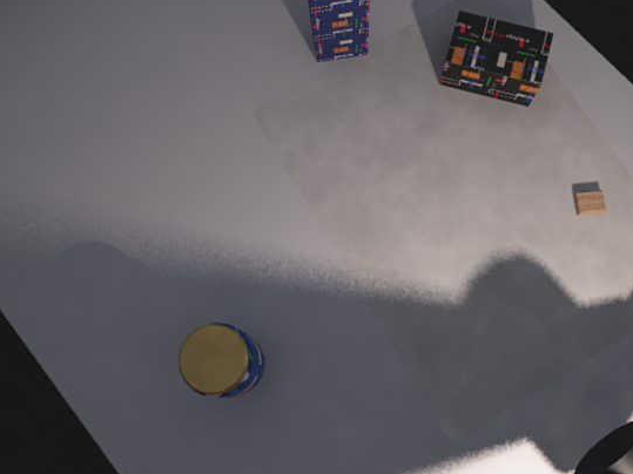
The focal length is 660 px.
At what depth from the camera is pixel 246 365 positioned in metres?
0.717

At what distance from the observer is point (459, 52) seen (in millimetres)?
847

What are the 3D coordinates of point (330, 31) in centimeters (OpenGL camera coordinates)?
(1.8, 26.7, -85.3)

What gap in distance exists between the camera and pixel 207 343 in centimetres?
72.4

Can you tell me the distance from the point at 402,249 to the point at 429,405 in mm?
201

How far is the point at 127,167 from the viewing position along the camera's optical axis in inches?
35.82

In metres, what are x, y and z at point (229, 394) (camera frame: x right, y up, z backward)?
(-0.097, -0.176, -0.733)

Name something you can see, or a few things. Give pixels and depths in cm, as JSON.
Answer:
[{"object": "jar", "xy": [221, 360], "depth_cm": 71.9}, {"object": "block", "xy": [590, 202], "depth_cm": 84.4}, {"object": "box", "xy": [496, 59], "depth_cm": 84.2}]

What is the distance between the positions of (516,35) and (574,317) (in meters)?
0.371

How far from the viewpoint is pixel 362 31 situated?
2.835ft

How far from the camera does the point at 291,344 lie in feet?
2.757

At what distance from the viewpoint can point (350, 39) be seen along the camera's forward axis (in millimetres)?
880

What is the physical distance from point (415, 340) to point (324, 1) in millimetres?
432

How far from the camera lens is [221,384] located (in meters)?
0.713
